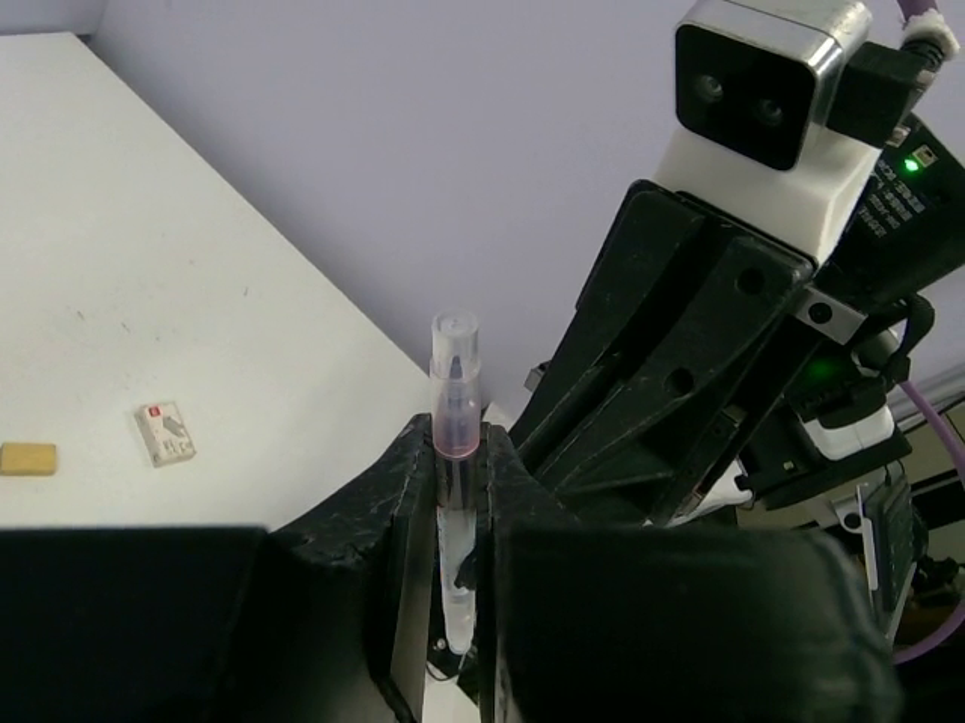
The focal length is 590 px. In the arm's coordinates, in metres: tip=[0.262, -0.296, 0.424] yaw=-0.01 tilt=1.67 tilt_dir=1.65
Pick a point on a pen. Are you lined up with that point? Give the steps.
Pen: pixel (454, 369)
Going straight down, the gripper lands: below the picture
Offset right in the picture ≈ -0.022 m
Offset up in the picture ≈ -0.013 m, ignoring height (the point only appears above the landing spot because of the viewpoint)
Picture right, in the arm's axes = (cos(yaw), sin(yaw)) = (cos(-0.01), sin(-0.01)) = (1.000, -0.010)
Picture up, in the arm's axes = (-sin(yaw), cos(yaw)) = (0.010, 1.000)
Move = offset right × picture right + offset up × picture up = -0.022 × (1.000, -0.010) + (-0.013) × (0.010, 1.000) = (-0.022, -0.013) m
Target = tip + move = (0.262, -0.296) + (-0.022, -0.013) = (0.240, -0.309) m
Distance to move = √((-0.022)² + (-0.013)²) = 0.026 m
Lined up (within 0.02 m)? 0.026 ≥ 0.02, so no
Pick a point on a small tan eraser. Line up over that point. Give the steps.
Small tan eraser: pixel (21, 458)
Going straight down, the gripper lands: below the picture
Offset right in the picture ≈ -0.098 m
Offset up in the picture ≈ 0.169 m
Picture right, in the arm's axes = (cos(yaw), sin(yaw)) = (cos(-0.01), sin(-0.01)) = (1.000, -0.010)
Picture up, in the arm's axes = (-sin(yaw), cos(yaw)) = (0.010, 1.000)
Move = offset right × picture right + offset up × picture up = -0.098 × (1.000, -0.010) + 0.169 × (0.010, 1.000) = (-0.096, 0.170) m
Target = tip + move = (0.262, -0.296) + (-0.096, 0.170) = (0.166, -0.126) m
Distance to move = √((-0.096)² + 0.170²) = 0.195 m
Lined up to begin with (within 0.02 m)? 0.195 ≥ 0.02, so no
